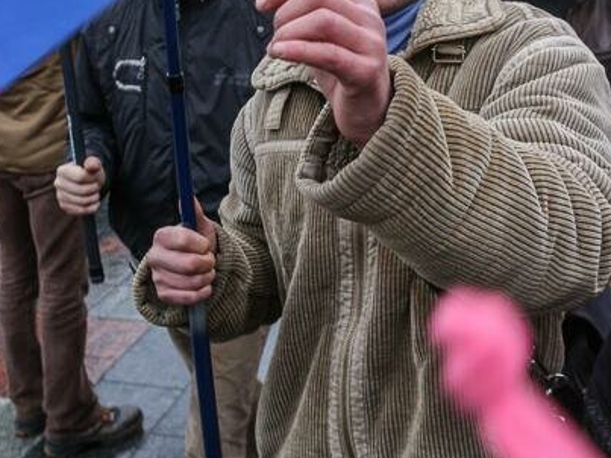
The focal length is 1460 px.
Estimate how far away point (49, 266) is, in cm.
363.4
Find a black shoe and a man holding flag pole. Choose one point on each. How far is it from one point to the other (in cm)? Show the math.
Black shoe: pixel (97, 432), depth ≈ 375.1 cm
Man holding flag pole: pixel (364, 285), depth ≈ 208.0 cm
Difference in the image plane ≈ 99.3 cm
Depth difference = 375.1 − 208.0 = 167.1 cm
Straight-line distance = √(difference in the image plane² + depth difference²) = √(99.3² + 167.1²) = 194.4 cm
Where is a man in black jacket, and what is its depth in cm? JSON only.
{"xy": [147, 208], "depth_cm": 307.4}
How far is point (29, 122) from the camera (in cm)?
349.2
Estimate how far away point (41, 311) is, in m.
3.633
